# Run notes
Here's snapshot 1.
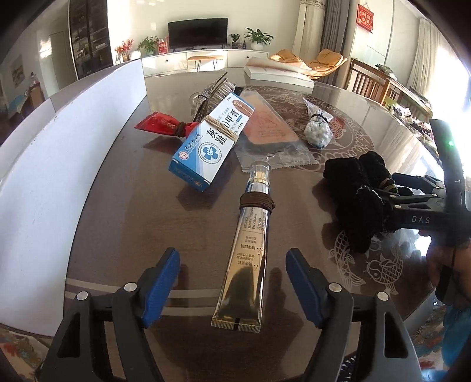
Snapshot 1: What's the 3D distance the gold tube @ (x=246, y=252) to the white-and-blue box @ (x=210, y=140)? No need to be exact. 12 cm.
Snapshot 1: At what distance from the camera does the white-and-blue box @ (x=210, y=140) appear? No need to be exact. 17 cm.
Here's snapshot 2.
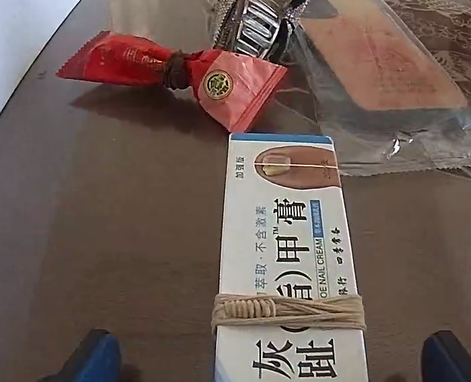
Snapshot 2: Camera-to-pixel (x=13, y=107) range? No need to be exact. 23 cm.
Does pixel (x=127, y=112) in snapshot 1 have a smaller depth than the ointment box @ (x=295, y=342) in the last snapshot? No.
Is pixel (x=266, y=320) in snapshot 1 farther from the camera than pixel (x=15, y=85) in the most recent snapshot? No.
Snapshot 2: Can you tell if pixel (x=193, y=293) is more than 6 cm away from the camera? Yes.
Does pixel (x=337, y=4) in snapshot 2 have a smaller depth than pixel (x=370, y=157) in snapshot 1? No.
